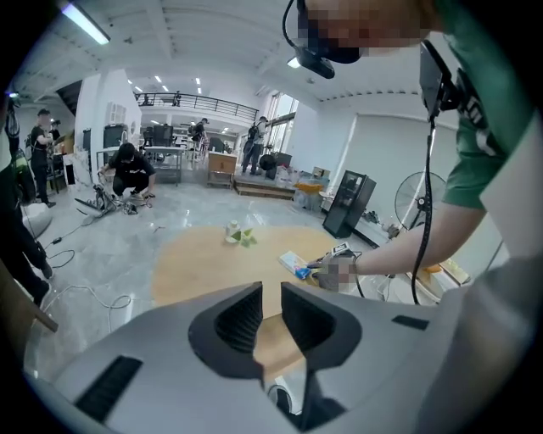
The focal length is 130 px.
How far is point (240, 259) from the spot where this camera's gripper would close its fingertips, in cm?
44.1

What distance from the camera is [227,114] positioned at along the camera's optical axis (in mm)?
4929

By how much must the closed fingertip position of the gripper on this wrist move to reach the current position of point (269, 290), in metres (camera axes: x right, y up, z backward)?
(-0.009, -0.204, -0.304)

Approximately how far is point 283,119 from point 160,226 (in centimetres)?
616.1

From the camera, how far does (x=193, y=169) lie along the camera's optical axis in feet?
8.784

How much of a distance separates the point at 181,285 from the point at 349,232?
7.970 feet

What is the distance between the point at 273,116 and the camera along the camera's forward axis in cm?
552.6

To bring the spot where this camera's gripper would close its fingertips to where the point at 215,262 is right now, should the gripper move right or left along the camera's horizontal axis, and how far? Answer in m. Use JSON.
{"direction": "left", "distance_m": 0.219}

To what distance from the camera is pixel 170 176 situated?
240.7 centimetres

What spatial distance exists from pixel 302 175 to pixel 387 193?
190.2 cm

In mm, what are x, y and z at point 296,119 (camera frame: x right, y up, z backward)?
(949, 3498, -3841)

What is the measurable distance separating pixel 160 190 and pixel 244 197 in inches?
67.52

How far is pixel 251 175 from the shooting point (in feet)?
12.761

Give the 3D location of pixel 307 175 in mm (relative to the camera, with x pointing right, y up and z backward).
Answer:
(890, 999, -2868)

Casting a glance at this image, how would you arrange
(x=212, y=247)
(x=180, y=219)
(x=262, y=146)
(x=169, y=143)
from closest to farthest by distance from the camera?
(x=212, y=247)
(x=180, y=219)
(x=169, y=143)
(x=262, y=146)

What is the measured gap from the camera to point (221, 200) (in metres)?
2.254

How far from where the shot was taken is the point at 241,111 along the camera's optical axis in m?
5.028

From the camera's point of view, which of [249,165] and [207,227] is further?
[249,165]

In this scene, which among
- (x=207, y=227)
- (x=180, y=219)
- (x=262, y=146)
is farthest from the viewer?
(x=262, y=146)

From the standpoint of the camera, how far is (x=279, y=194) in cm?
321.7

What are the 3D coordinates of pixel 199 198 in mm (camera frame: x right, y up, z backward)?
(-1235, 328, -2088)

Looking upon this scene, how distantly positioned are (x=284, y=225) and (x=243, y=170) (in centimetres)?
280.9

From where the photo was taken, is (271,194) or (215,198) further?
(271,194)

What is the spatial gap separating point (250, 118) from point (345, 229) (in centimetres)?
652.6

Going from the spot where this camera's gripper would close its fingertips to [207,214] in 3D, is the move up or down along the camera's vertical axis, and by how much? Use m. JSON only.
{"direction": "up", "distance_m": 0.087}

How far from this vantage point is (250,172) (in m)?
3.968
